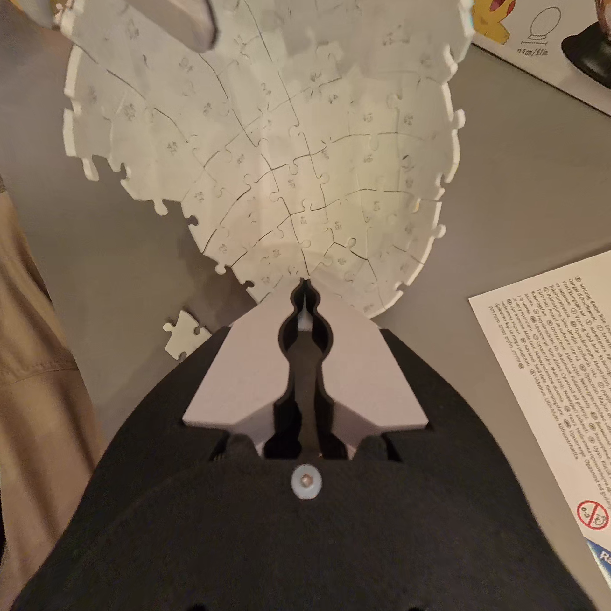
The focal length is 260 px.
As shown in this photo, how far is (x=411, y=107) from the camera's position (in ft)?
0.299

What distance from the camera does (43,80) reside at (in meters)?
0.234

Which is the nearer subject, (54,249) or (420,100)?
(420,100)

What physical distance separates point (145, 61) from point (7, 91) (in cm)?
29.5

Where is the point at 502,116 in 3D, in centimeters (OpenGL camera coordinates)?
(12.2, 11.7, -15.9)

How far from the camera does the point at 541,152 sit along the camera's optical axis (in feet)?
0.496

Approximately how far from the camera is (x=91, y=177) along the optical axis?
92 millimetres

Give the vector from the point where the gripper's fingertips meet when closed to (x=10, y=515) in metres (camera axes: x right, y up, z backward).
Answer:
(-0.194, -0.152, -0.016)

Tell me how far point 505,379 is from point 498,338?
0.021 metres

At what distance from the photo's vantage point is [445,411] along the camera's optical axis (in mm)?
67

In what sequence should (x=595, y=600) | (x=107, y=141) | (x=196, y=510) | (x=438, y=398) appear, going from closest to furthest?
(x=196, y=510) < (x=438, y=398) < (x=107, y=141) < (x=595, y=600)

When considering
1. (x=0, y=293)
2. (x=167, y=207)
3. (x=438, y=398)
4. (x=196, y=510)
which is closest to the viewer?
(x=196, y=510)

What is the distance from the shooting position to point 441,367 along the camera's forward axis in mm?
140

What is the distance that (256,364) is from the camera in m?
0.080

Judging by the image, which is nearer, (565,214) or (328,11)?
(328,11)

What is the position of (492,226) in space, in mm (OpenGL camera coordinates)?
(109, 46, -149)

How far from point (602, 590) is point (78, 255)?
1.163 feet

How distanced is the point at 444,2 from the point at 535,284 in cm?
13.2

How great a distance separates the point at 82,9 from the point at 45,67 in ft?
0.913

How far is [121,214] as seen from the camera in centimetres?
19.4

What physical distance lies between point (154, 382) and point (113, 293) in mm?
72

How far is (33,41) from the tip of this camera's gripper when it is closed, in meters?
0.364

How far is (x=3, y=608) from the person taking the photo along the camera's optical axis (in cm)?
16.0

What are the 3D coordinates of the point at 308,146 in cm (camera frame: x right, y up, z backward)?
(0.1, 7.5, -12.1)

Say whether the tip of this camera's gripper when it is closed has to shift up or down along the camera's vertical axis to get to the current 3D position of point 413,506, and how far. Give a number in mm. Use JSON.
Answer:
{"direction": "down", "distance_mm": 51}

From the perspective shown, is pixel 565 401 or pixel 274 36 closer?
pixel 274 36

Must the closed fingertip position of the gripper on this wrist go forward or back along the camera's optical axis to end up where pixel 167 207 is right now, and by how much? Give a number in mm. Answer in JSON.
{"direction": "forward", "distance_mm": 35}
